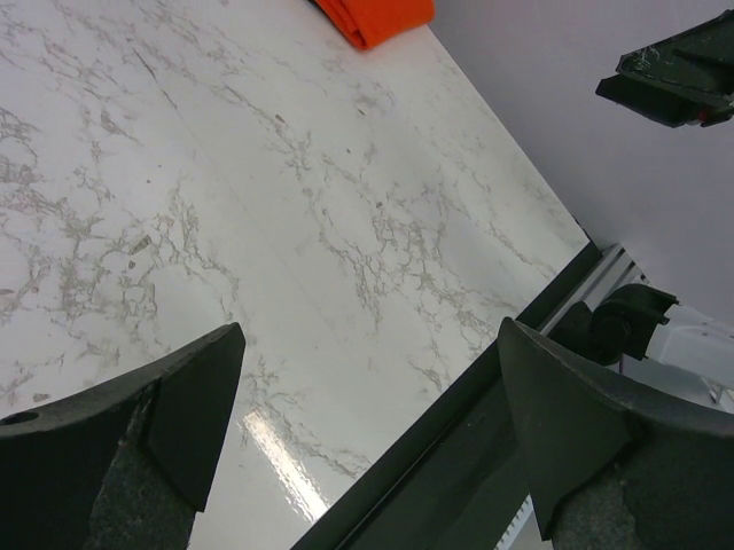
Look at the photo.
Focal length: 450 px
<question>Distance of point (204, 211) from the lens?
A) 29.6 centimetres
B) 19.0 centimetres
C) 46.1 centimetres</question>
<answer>C) 46.1 centimetres</answer>
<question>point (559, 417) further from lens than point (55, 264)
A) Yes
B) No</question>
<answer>B) No</answer>
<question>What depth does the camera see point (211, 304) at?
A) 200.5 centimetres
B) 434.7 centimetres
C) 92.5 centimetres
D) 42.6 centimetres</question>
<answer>D) 42.6 centimetres</answer>
